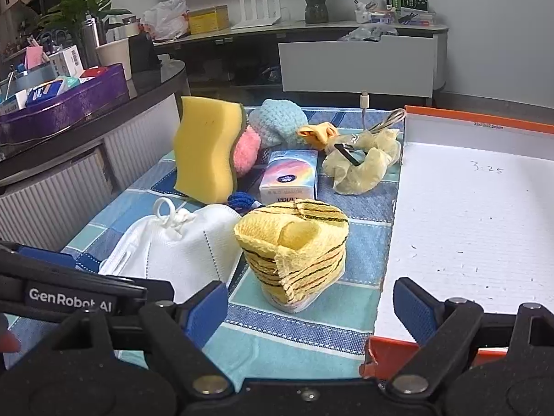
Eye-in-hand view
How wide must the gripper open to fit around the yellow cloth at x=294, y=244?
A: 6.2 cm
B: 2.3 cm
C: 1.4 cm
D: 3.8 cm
A: 6.2 cm
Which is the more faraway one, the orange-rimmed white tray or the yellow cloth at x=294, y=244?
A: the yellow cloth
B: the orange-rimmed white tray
B: the orange-rimmed white tray
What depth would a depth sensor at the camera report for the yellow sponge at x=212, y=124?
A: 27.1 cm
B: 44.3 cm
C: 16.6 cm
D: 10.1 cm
A: 27.1 cm
